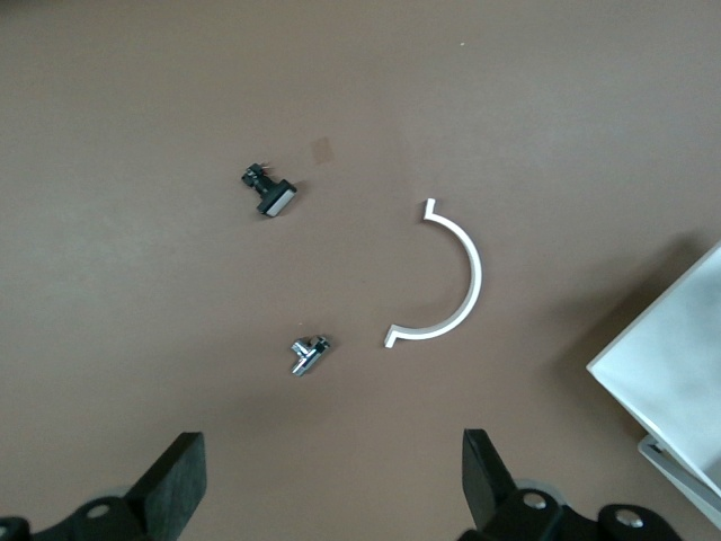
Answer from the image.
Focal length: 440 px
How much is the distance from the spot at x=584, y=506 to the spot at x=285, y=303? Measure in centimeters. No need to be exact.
49
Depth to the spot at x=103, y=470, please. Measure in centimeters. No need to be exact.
61
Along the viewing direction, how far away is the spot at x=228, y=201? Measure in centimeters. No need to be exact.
56
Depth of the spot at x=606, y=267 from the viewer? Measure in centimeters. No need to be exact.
56
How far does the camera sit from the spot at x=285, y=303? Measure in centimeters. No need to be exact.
57
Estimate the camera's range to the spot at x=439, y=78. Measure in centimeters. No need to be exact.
54
